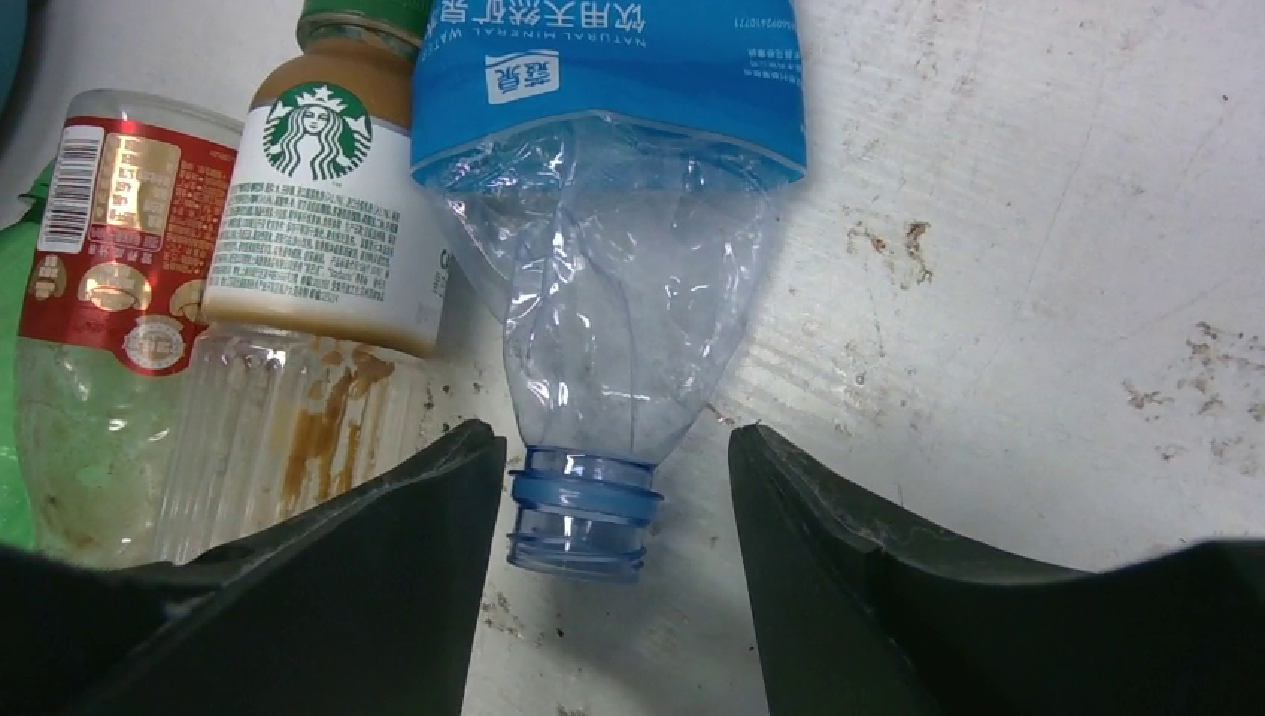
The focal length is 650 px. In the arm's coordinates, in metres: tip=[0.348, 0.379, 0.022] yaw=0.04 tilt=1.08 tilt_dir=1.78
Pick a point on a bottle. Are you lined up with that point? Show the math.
Bottle: at (305, 396)
Going straight down, the gripper lands at: (614, 436)
Error right in the image ≈ -0.059 m
Error up in the image ≈ 0.007 m
Image right, in the arm's axes = (cos(yaw), sin(yaw)) = (cos(0.04), sin(0.04)) = (0.999, 0.040)
Image up, in the arm's axes = (-sin(yaw), cos(yaw)) = (-0.040, 0.999)
Move = error right × image right + error up × image up = -0.059 × (0.999, 0.040) + 0.007 × (-0.040, 0.999) = (-0.059, 0.005) m
Goal = tip + move = (0.348, 0.379) + (-0.059, 0.005) = (0.289, 0.384) m
Distance to move = √((-0.059)² + 0.005²) = 0.059 m
Lined up (within 0.02 m)? 0.059 ≥ 0.02, so no
